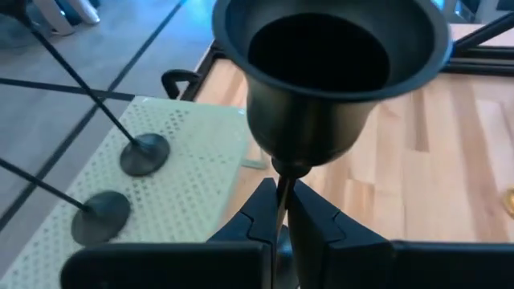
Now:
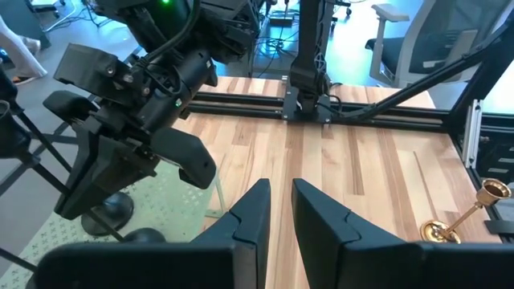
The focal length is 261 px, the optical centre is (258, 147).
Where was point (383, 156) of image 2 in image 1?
[456, 107]
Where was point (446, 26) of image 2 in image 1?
out of view
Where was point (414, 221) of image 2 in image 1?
[494, 184]
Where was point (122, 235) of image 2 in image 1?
[157, 181]
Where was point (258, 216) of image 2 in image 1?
on the gripper
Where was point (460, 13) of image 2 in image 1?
out of view
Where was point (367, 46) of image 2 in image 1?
out of view
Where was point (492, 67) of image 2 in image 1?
out of view
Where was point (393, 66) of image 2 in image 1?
[472, 3]
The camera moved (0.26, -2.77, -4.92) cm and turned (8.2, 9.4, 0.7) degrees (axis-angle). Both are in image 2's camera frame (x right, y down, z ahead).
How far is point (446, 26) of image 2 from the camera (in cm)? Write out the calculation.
Match in image 1: out of view, so can't triangulate
Estimated depth ≈ 129.3 cm
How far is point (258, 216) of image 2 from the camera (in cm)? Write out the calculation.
Match in image 1: it moves with the camera, so can't triangulate
Estimated depth ≈ 7.2 cm
